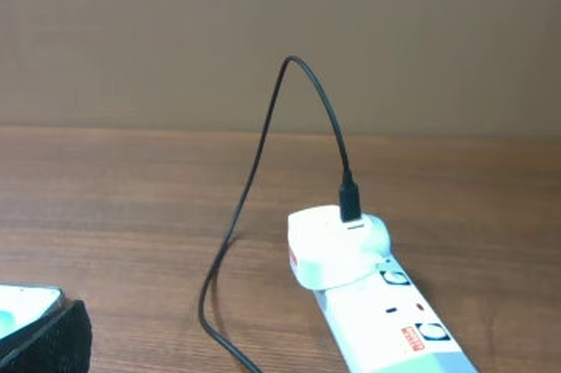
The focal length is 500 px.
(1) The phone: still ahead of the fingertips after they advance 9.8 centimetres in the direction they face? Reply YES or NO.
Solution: YES.
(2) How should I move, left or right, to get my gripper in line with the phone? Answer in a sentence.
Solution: It's left for the phone.
